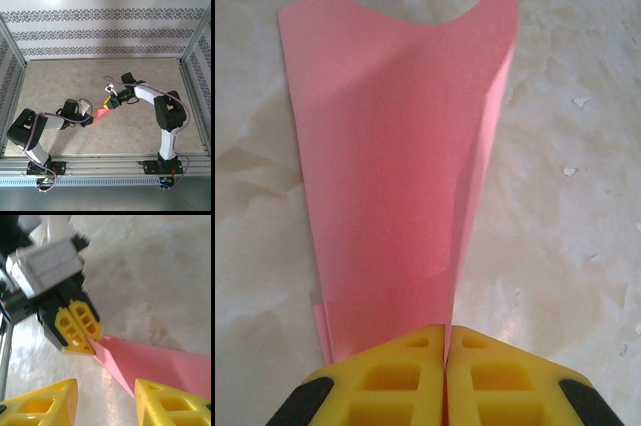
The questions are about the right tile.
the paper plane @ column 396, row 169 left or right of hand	Left
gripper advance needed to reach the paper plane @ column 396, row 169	2.0 inches
